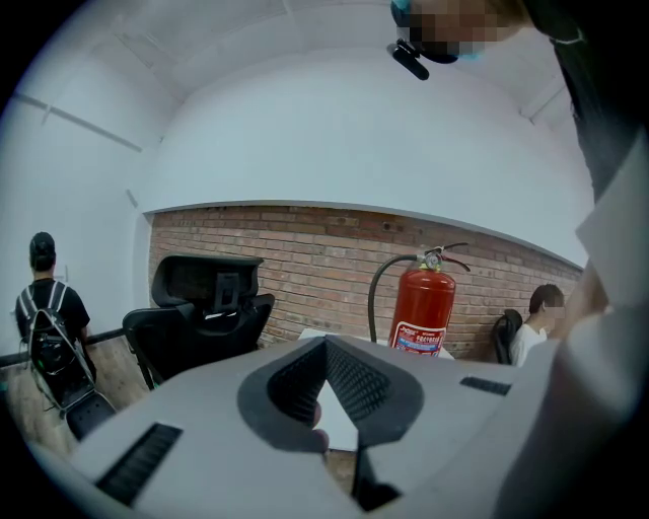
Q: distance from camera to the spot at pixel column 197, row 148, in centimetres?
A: 86.9 centimetres
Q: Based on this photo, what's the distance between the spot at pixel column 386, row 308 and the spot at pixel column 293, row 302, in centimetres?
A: 52.9 centimetres
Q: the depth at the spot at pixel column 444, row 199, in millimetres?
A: 606 millimetres
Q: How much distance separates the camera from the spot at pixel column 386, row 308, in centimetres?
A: 78.3 centimetres
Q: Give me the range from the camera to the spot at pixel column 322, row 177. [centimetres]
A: 70.1 centimetres
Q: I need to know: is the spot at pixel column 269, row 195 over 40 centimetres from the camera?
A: yep
